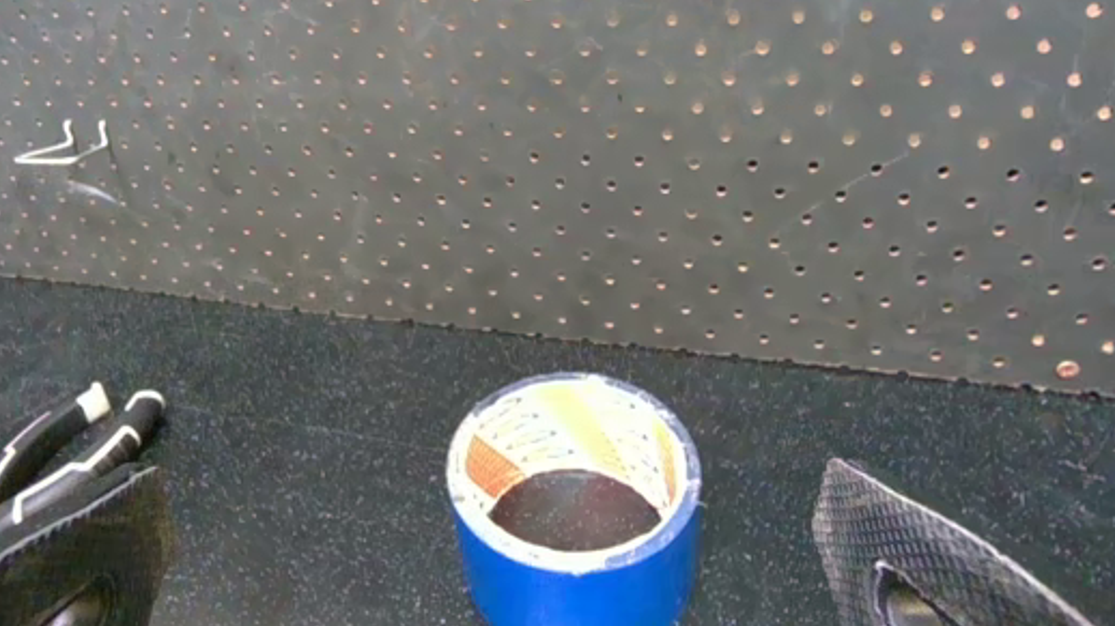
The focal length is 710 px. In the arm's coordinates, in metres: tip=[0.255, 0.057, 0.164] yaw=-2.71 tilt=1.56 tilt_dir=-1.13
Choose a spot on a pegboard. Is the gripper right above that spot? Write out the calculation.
Pegboard: at (778, 130)
Going straight down, the gripper lands: below the image
Error right in the image ≈ 0.120 m
Error up in the image ≈ 0.234 m
Image right, in the arm's axes = (cos(yaw), sin(yaw)) = (cos(-2.71), sin(-2.71)) = (-0.908, -0.418)
Image up, in the arm's axes = (-sin(yaw), cos(yaw)) = (0.418, -0.908)
Move = error right × image right + error up × image up = 0.120 × (-0.908, -0.418) + 0.234 × (0.418, -0.908) = (-0.011, -0.263) m
New position = tip + move = (0.255, 0.057) + (-0.011, -0.263) = (0.244, -0.206) m
Length of the move = √((-0.011)² + (-0.263)²) = 0.263 m
Lined up (within 0.02 m)? 0.263 ≥ 0.02, so no
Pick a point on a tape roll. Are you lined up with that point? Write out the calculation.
Tape roll: at (571, 422)
Going straight down, the gripper lands: below the image
Error right in the image ≈ 0.019 m
Error up in the image ≈ 0.151 m
Image right, in the arm's axes = (cos(yaw), sin(yaw)) = (cos(-2.71), sin(-2.71)) = (-0.908, -0.418)
Image up, in the arm's axes = (-sin(yaw), cos(yaw)) = (0.418, -0.908)
Move = error right × image right + error up × image up = 0.019 × (-0.908, -0.418) + 0.151 × (0.418, -0.908) = (0.046, -0.145) m
New position = tip + move = (0.255, 0.057) + (0.046, -0.145) = (0.301, -0.088) m
Length of the move = √(0.046² + (-0.145)²) = 0.152 m
Lined up (within 0.02 m)? 0.152 ≥ 0.02, so no
